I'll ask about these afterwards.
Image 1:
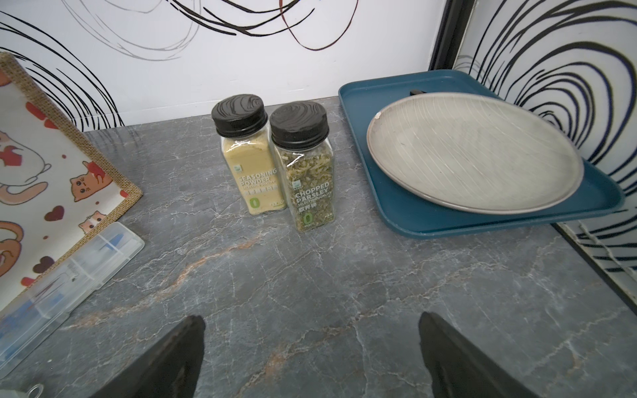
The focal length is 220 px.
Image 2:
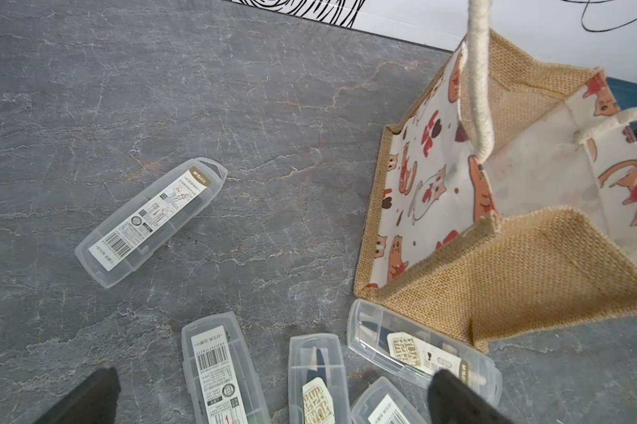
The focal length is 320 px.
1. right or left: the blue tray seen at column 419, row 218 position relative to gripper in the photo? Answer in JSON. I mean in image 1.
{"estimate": "right"}
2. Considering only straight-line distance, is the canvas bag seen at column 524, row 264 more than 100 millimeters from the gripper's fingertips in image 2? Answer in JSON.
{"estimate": true}
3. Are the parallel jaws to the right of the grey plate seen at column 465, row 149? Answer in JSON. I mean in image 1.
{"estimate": false}
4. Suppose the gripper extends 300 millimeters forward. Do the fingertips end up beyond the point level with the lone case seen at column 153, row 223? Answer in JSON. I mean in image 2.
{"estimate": true}
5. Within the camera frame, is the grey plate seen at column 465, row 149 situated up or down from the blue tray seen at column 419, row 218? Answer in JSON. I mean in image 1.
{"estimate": "up"}
